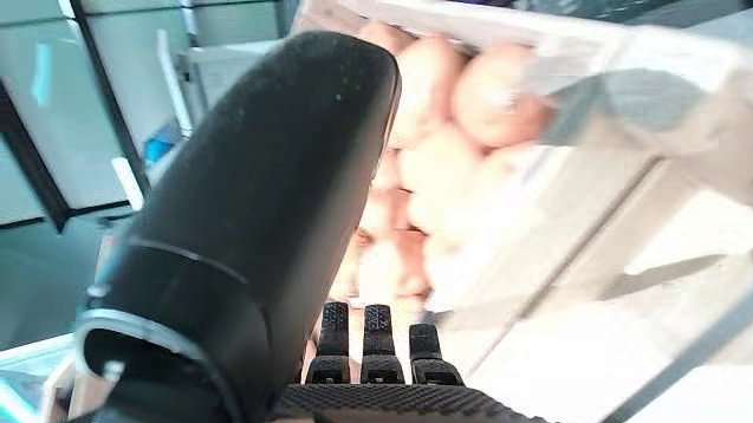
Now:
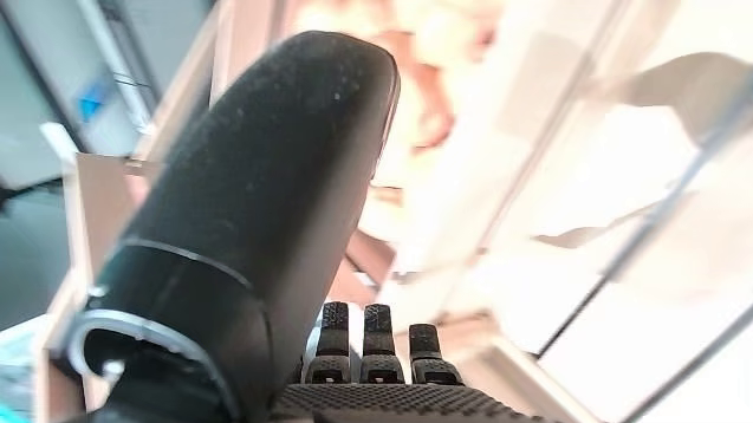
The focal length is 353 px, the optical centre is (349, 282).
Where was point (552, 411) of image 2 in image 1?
out of view
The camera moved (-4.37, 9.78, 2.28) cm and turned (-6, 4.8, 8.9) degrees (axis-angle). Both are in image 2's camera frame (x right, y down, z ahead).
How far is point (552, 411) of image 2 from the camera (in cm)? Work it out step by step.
Match in image 1: out of view, so can't triangulate
Depth ≈ 24.9 cm
